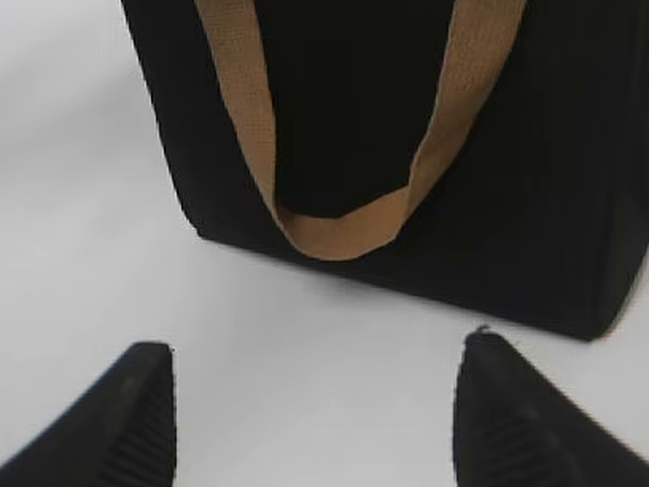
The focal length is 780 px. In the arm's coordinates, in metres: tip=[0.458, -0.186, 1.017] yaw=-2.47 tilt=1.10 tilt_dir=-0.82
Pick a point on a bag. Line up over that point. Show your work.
Bag: pixel (420, 89)
Going straight down, the gripper lands: below the picture
Error right in the picture ≈ 0.030 m
Error up in the picture ≈ 0.191 m
Picture right, in the arm's axes = (cos(yaw), sin(yaw)) = (cos(-2.47), sin(-2.47)) = (-0.783, -0.622)
Picture up, in the arm's axes = (-sin(yaw), cos(yaw)) = (0.622, -0.783)
Move = error right × picture right + error up × picture up = 0.030 × (-0.783, -0.622) + 0.191 × (0.622, -0.783) = (0.095, -0.168) m
Goal = tip + move = (0.458, -0.186) + (0.095, -0.168) = (0.553, -0.354) m
Distance to move = √(0.095² + (-0.168)²) = 0.193 m
Already lined up (within 0.02 m)? 0.193 ≥ 0.02, so no
